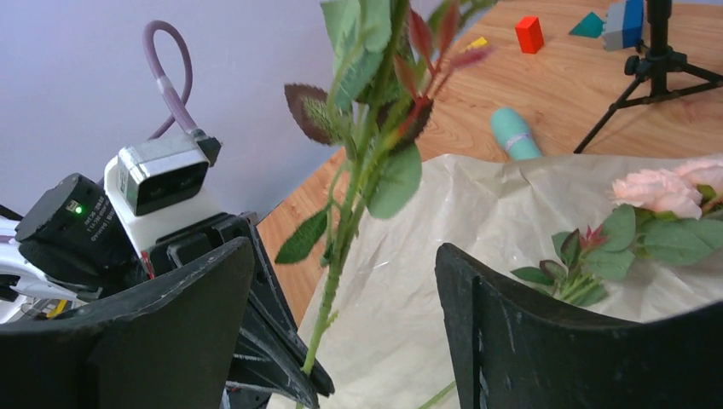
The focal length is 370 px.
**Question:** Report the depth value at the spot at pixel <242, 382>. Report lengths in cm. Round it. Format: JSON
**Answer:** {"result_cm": 23}

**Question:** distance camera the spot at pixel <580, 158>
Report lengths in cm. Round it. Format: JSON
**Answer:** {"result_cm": 41}

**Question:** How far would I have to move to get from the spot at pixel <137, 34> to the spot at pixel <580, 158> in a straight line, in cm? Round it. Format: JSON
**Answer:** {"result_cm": 65}

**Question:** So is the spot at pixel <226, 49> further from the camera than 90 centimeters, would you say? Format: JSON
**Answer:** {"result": false}

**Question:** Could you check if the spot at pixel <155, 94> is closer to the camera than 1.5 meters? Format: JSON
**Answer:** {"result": true}

